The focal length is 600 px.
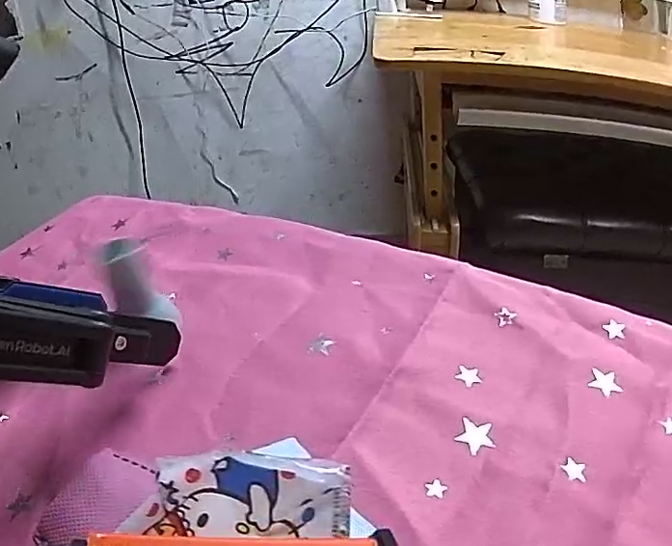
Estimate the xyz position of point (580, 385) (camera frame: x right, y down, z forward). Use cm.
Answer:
(9.9, 4.0, 22.0)

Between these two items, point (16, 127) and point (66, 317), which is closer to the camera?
point (66, 317)

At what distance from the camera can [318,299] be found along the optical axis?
277 millimetres

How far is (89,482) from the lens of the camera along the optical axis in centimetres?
16.6

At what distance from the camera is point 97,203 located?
402 mm

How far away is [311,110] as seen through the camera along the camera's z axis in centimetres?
154.7

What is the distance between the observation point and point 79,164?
168.3 cm

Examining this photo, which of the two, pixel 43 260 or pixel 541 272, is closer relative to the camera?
pixel 43 260

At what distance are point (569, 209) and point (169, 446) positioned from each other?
940 mm

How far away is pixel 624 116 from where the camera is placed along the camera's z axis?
0.84 meters

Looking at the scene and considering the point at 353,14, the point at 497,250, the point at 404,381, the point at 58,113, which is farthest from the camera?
the point at 58,113

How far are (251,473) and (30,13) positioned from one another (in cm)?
174.1

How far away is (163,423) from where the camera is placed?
21.1 centimetres

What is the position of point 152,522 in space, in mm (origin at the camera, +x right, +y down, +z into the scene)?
(-46, 63, 136)

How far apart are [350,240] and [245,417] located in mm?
137

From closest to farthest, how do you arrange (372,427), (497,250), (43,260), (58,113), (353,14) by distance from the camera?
(372,427)
(43,260)
(497,250)
(353,14)
(58,113)

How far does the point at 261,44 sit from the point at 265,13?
86 millimetres

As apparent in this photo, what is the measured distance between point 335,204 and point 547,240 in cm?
80.7

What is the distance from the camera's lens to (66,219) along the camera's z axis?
1.259ft

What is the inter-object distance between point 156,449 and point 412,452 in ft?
0.30

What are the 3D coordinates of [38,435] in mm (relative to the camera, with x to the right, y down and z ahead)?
(-117, 61, 205)

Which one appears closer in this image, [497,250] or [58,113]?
[497,250]

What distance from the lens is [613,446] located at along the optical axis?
0.634 ft
